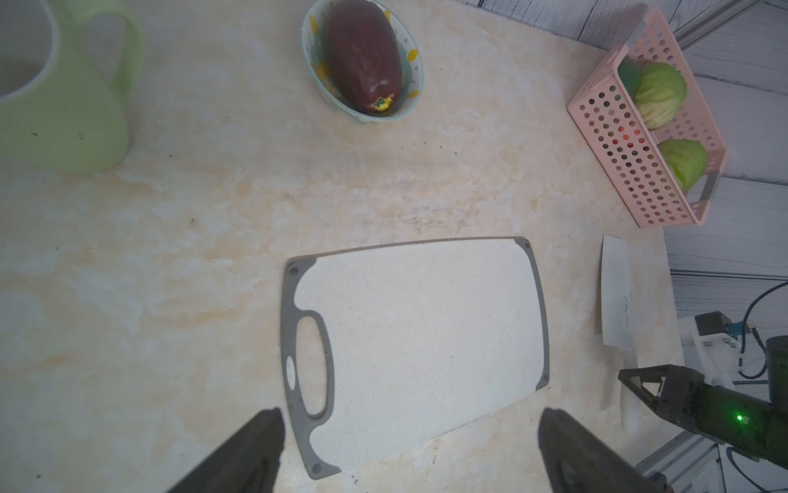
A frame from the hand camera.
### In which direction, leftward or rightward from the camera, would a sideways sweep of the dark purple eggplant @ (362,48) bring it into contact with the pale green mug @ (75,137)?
leftward

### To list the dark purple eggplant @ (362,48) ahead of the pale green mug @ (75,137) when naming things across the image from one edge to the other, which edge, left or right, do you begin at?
right

